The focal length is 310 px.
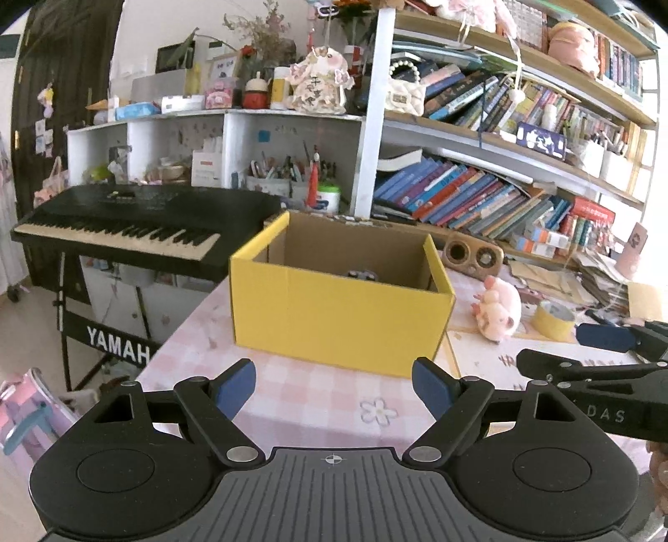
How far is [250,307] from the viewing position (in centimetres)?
33.2

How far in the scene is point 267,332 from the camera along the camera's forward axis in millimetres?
344

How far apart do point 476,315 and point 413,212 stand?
0.423 metres

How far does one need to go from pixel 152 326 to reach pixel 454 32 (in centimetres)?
145.4

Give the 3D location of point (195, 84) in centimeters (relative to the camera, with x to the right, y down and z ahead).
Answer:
(-50.4, -73.1, 86.3)

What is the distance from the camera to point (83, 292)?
4.634 feet

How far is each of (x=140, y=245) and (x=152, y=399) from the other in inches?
24.26

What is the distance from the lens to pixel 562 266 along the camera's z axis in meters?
0.748

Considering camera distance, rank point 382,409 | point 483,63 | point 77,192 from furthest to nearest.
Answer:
1. point 77,192
2. point 483,63
3. point 382,409

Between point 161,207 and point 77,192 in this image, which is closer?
point 161,207

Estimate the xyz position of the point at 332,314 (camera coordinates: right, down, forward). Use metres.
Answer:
(-0.003, 0.028, 0.320)

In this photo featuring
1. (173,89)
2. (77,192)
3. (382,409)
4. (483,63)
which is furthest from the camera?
(173,89)

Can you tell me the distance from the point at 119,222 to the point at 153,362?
0.555 m

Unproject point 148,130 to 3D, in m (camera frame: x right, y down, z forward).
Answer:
(-0.668, -0.562, 0.864)

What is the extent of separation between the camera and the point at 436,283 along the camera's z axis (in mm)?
360

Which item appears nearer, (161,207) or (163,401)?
(163,401)

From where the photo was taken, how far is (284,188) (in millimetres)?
905

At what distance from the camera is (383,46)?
56.7cm

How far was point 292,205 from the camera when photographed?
0.870m

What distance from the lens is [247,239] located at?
62.9 cm

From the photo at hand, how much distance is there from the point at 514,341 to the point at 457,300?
13.5 cm

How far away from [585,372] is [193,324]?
416 millimetres

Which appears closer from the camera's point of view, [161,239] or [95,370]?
[161,239]
